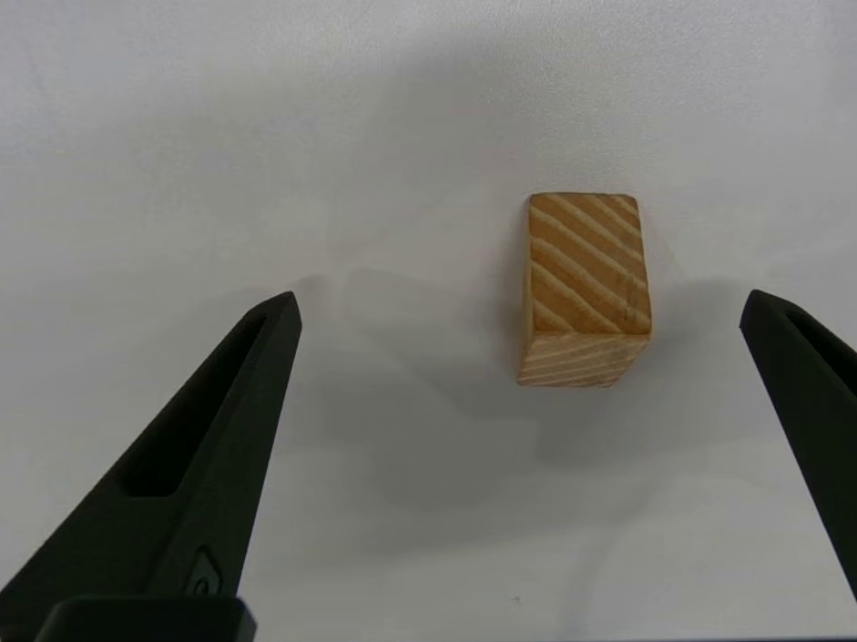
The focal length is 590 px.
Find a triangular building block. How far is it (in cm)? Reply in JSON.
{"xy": [585, 291], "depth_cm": 12.1}
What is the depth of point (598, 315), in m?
0.12
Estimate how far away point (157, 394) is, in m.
0.15
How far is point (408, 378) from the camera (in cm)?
14.8
